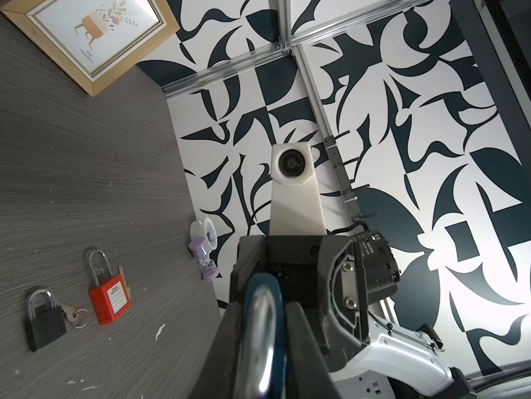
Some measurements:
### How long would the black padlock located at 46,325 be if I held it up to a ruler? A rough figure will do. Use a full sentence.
The length of the black padlock located at 46,325 is about 2 inches.

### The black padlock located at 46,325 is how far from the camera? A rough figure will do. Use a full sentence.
The distance from the camera to the black padlock located at 46,325 is 10 inches.

